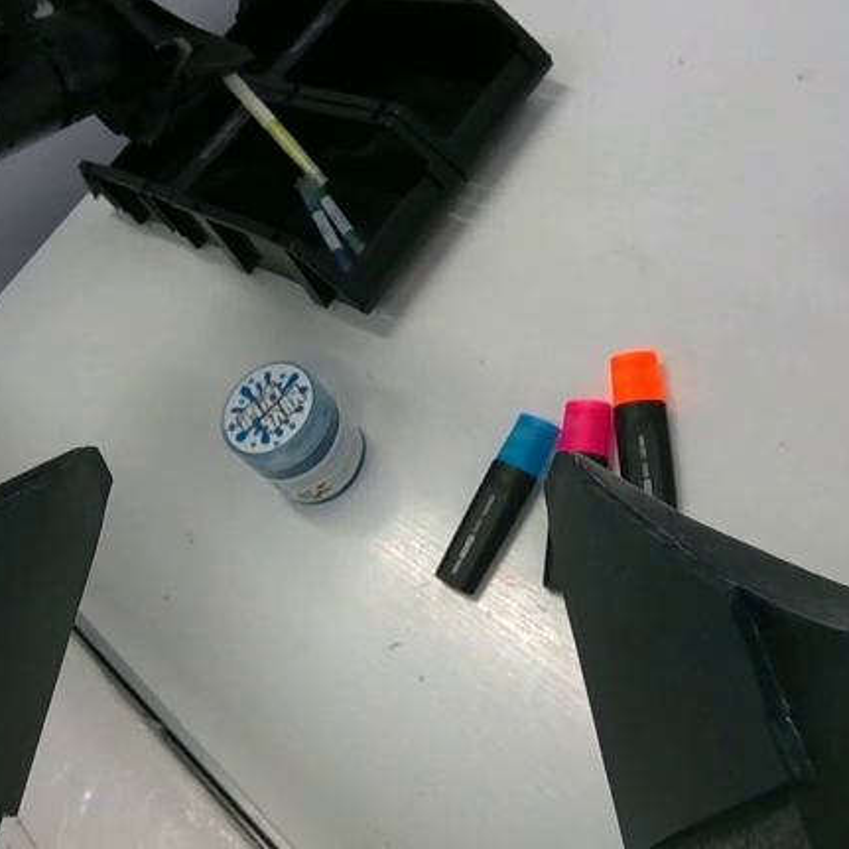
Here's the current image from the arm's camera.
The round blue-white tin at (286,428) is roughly 6.1 centimetres across.
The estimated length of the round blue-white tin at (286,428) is 9.2 centimetres.
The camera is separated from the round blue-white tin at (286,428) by 43.3 centimetres.
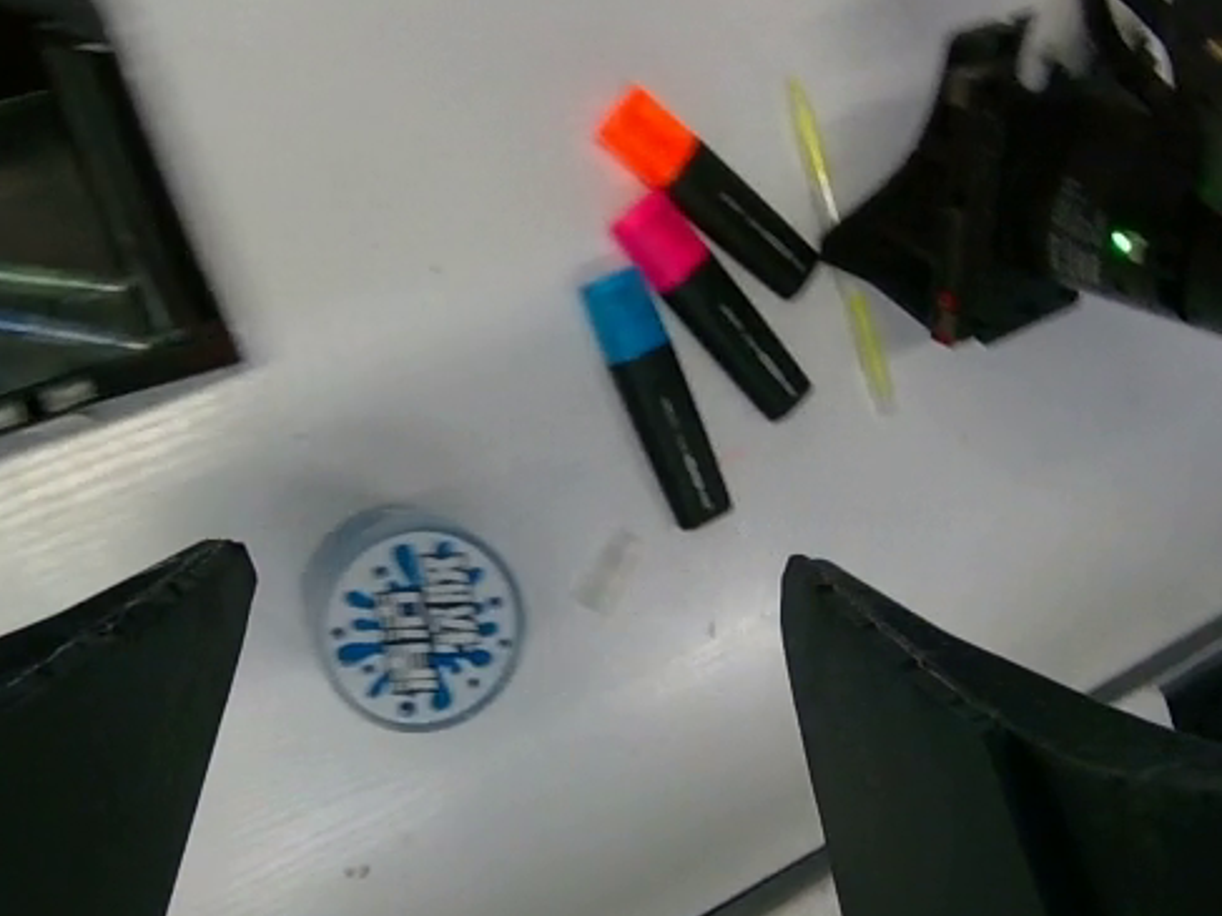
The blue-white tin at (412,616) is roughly 6.4 centimetres across.
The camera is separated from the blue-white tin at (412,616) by 29.5 centimetres.
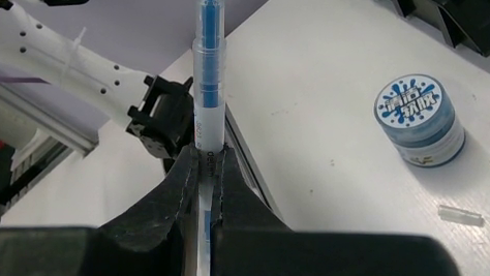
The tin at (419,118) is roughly 6.2 centimetres across.
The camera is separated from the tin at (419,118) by 35.3 centimetres.
